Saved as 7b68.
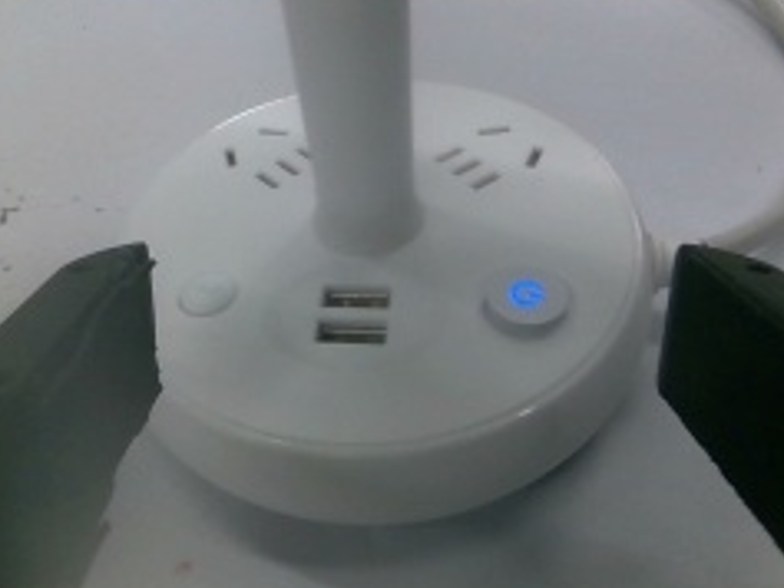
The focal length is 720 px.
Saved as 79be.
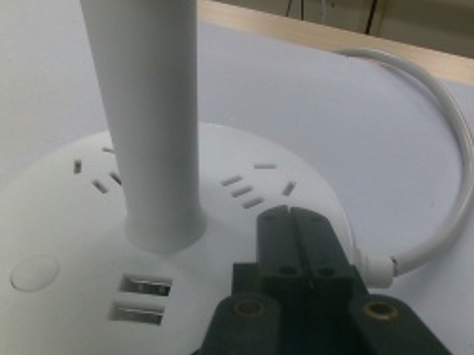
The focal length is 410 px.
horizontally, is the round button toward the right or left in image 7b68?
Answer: right
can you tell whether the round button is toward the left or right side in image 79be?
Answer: left
